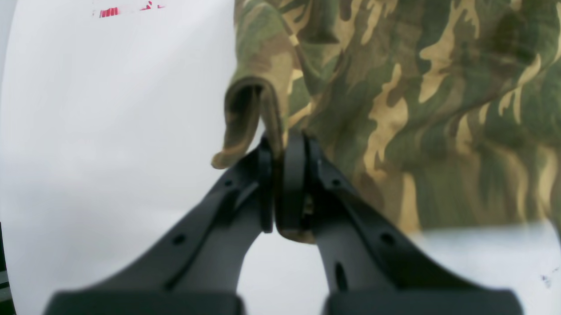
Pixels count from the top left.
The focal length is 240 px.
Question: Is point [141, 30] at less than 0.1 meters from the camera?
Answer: No.

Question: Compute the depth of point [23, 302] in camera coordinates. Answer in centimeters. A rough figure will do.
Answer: 26 centimeters.

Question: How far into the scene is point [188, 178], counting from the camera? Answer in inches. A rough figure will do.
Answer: 9 inches.

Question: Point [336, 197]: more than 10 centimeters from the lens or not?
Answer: No.

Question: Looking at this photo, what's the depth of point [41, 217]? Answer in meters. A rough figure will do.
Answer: 0.26 meters.

